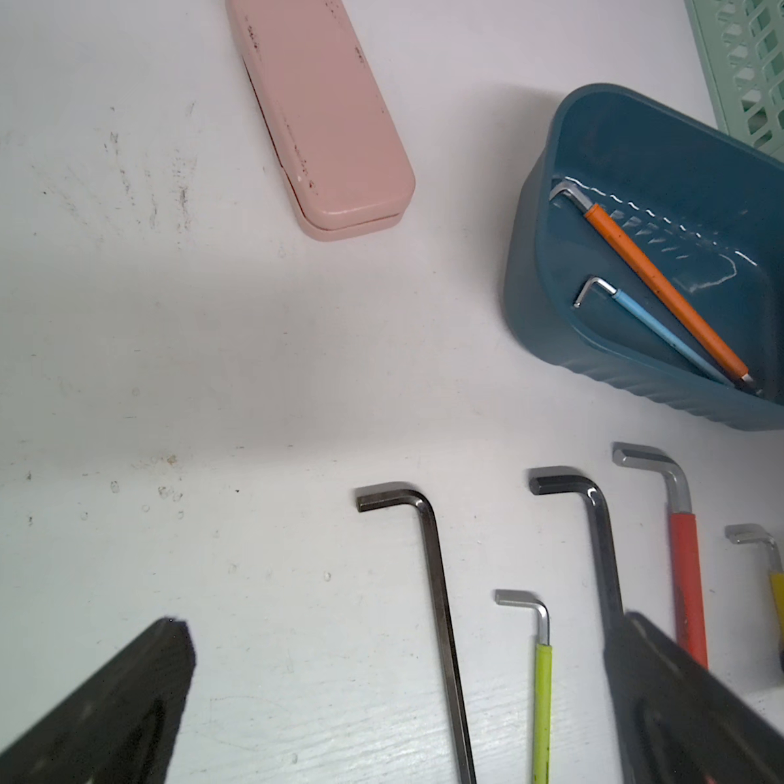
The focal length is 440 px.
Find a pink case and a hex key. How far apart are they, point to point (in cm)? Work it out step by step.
Pink case: at (328, 121), depth ≈ 25.7 cm
Hex key: at (407, 496), depth ≈ 24.2 cm
Difference in the image plane ≈ 20.7 cm
Depth difference = 25.7 − 24.2 = 1.5 cm
Distance = √(difference in the image plane² + depth difference²) = √(20.7² + 1.5²) = 20.8 cm
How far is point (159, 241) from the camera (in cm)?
24.6
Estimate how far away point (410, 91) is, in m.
0.311
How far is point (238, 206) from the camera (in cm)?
26.1
